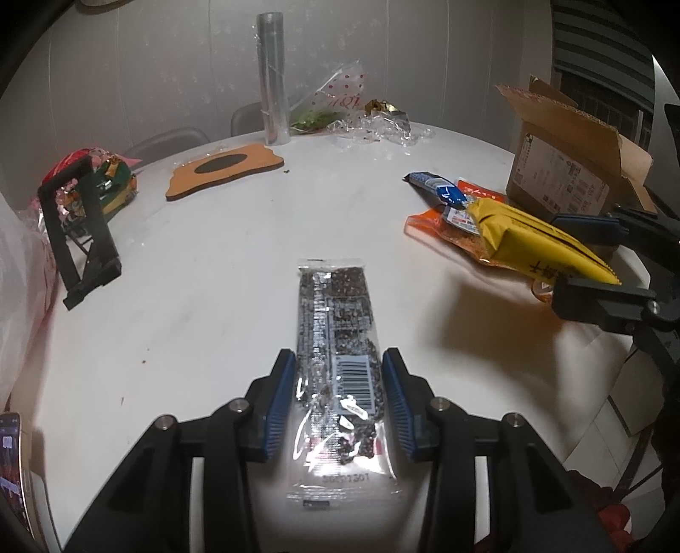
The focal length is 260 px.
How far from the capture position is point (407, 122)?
0.493 meters

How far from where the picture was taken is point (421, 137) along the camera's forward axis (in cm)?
50.9

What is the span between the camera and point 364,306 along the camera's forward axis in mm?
145

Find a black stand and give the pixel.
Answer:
(81, 230)

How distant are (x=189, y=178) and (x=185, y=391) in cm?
34.9

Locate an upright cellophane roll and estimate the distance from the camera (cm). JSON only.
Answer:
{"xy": [272, 77], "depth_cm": 35.8}

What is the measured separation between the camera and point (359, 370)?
11.6 cm

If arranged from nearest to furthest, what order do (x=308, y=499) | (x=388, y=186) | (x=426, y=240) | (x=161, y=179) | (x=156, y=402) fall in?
(x=308, y=499), (x=156, y=402), (x=426, y=240), (x=388, y=186), (x=161, y=179)

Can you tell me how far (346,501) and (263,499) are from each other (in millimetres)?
35

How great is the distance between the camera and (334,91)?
423 mm

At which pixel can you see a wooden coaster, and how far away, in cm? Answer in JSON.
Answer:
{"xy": [225, 170], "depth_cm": 33.3}

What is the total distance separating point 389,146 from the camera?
17.03 inches

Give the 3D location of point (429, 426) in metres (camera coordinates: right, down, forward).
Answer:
(0.029, 0.044, 0.070)

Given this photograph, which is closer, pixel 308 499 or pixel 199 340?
pixel 308 499

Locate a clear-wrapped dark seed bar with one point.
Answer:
(336,323)

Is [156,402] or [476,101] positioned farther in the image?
[476,101]

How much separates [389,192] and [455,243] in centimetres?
11.6

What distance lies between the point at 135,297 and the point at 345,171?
286 mm

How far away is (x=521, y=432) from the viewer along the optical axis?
5.8cm

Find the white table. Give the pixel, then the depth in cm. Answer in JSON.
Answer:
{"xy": [204, 289], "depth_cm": 16.7}

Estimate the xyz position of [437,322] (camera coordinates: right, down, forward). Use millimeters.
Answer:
(59, 22, 147)

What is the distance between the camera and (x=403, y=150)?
414 mm
